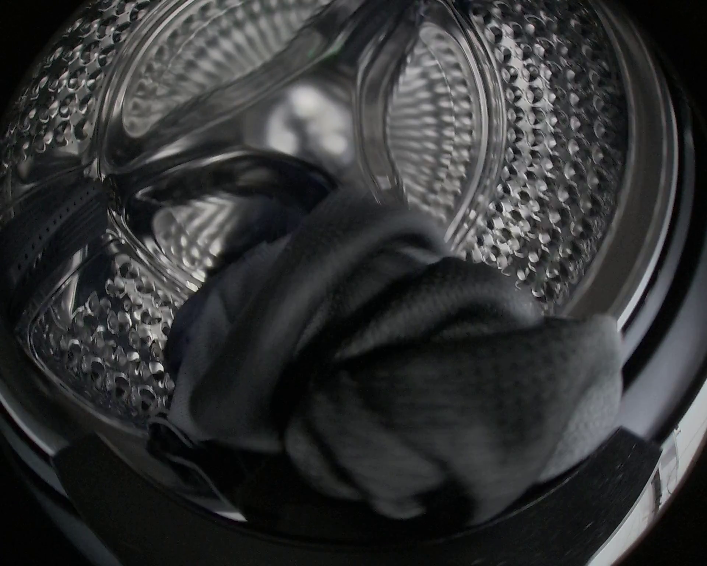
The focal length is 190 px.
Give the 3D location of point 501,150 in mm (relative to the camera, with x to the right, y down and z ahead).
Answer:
(207, -184, 188)

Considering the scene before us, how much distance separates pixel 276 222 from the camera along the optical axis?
7.88 inches

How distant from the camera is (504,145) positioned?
0.594 ft

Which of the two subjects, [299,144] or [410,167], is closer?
[299,144]

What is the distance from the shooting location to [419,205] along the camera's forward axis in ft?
0.78

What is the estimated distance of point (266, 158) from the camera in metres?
0.15

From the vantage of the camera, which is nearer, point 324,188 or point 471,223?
point 324,188

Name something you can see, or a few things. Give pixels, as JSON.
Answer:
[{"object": "perforated steel drum", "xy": [558, 162]}]

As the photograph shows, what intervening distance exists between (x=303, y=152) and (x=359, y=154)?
53 millimetres

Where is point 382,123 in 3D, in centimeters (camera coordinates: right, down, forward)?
(2.8, -15.2, 14.9)

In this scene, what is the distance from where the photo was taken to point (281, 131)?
0.14 m

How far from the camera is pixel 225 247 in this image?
19.9cm

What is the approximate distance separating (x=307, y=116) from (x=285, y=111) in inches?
0.76

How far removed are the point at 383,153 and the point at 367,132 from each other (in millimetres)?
28

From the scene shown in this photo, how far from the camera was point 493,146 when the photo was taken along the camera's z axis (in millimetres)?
193

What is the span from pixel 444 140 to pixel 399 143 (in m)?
0.09

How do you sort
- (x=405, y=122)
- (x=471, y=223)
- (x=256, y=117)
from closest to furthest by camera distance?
(x=256, y=117) < (x=405, y=122) < (x=471, y=223)

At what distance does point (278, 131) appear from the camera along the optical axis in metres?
0.14
